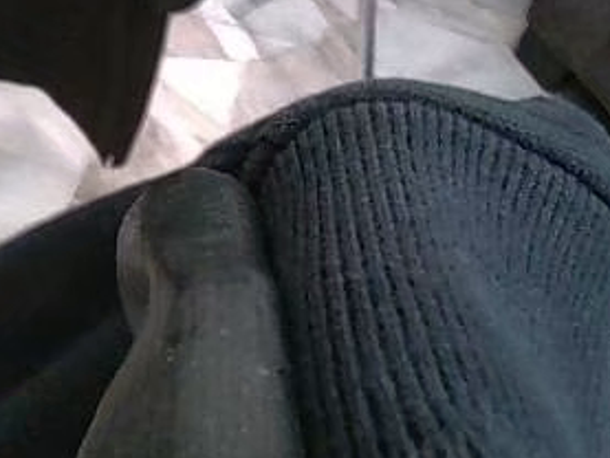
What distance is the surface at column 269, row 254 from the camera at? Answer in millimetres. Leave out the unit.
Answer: 83
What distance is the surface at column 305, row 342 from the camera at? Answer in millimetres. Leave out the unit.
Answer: 69
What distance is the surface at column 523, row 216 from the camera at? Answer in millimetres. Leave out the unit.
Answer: 91
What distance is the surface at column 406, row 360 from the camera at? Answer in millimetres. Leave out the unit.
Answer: 66
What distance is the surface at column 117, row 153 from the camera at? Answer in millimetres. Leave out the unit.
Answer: 1102
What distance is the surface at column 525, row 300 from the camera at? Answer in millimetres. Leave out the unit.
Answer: 84
